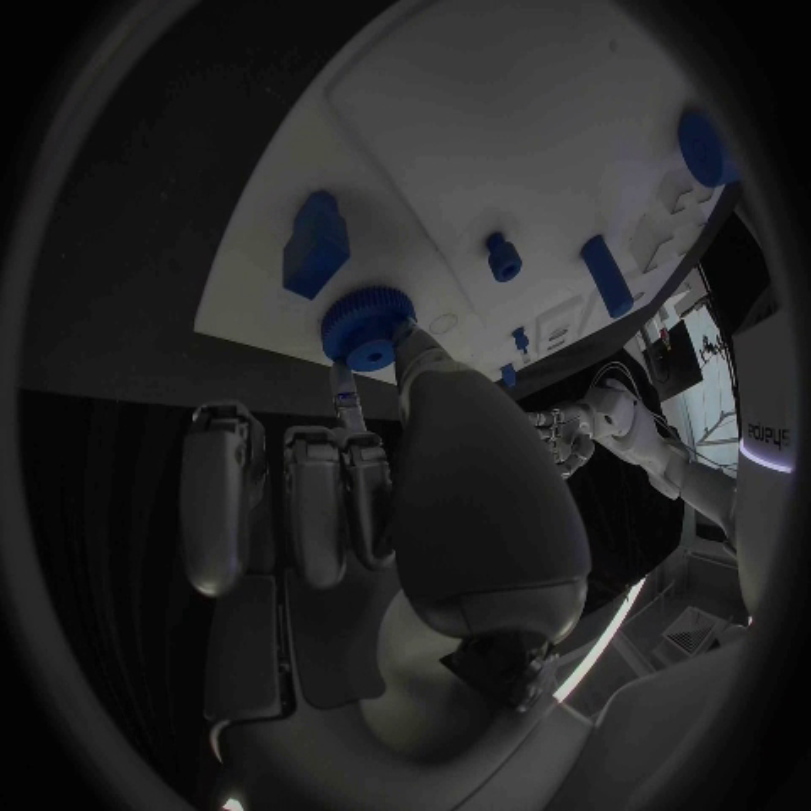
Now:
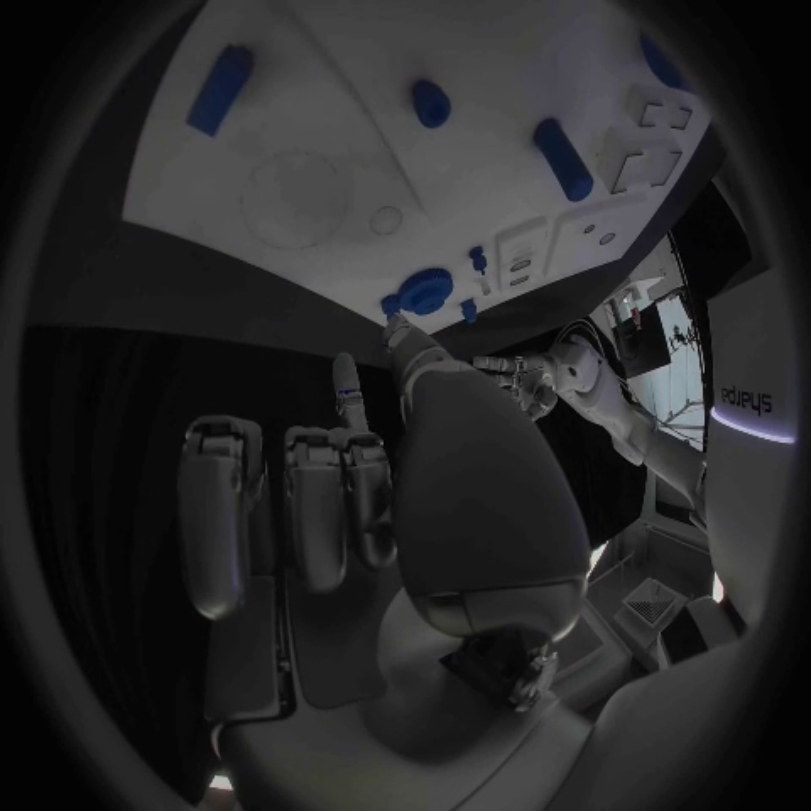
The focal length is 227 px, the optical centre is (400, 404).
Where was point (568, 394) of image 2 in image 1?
[605, 439]
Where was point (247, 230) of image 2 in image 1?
[318, 341]
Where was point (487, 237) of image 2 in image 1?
[529, 319]
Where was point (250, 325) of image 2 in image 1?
[309, 403]
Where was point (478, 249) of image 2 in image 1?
[521, 329]
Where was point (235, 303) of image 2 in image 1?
[298, 389]
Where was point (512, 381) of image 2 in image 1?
[550, 433]
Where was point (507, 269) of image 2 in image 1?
[546, 340]
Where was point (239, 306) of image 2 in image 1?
[300, 391]
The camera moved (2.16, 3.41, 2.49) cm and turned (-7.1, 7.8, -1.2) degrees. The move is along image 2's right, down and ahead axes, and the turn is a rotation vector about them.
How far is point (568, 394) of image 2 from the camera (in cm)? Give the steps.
In image 1: (605, 439)
Lens distortion: too large to triangulate
Depth by eye ≈ 38.9 cm
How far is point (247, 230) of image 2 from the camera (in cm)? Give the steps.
In image 1: (318, 341)
Lens distortion: too large to triangulate
Depth by eye ≈ 10.6 cm
